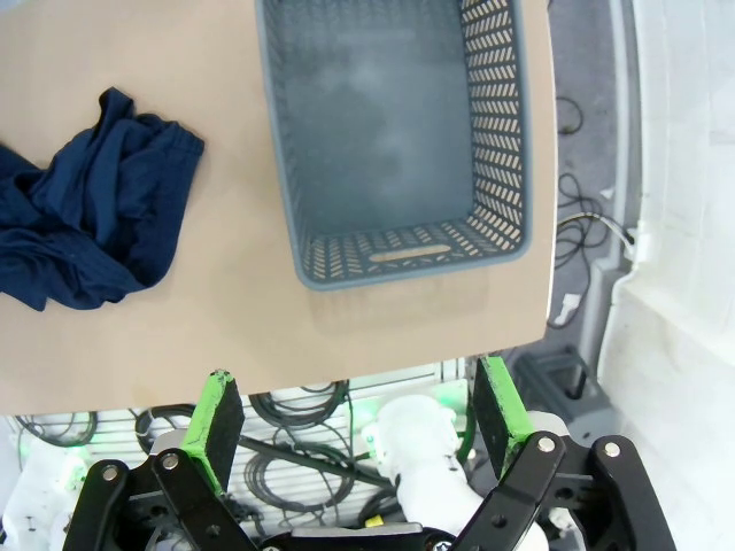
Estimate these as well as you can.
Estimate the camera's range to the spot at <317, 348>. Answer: 53.7 cm
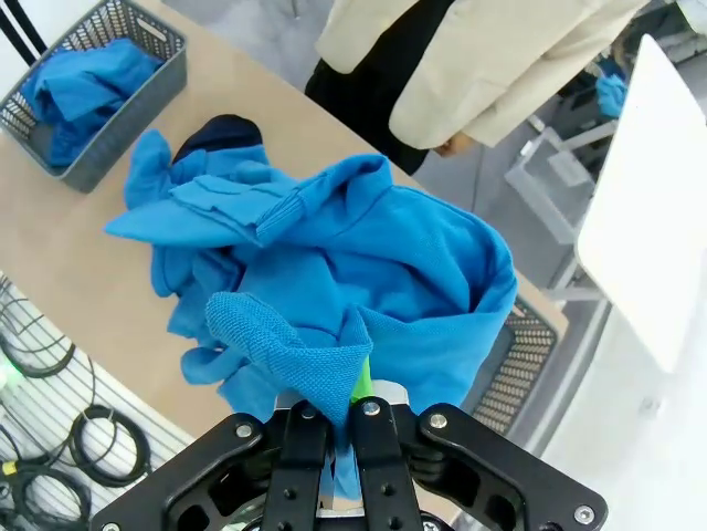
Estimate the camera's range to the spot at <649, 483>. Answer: 109.8 cm
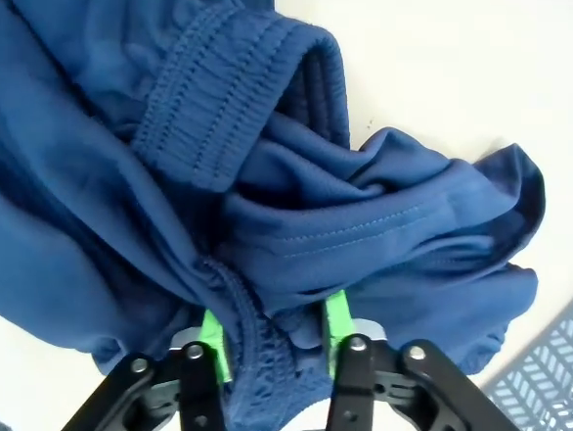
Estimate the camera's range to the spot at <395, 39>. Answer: 13.8 cm
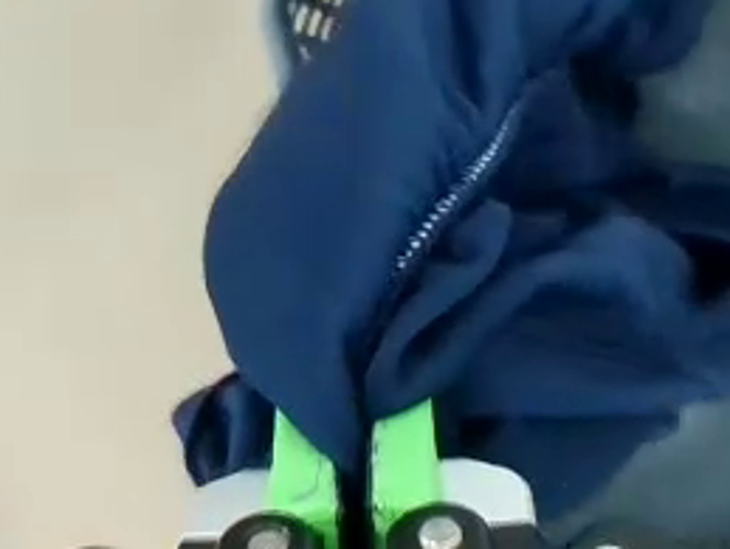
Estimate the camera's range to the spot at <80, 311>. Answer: 55.0 cm
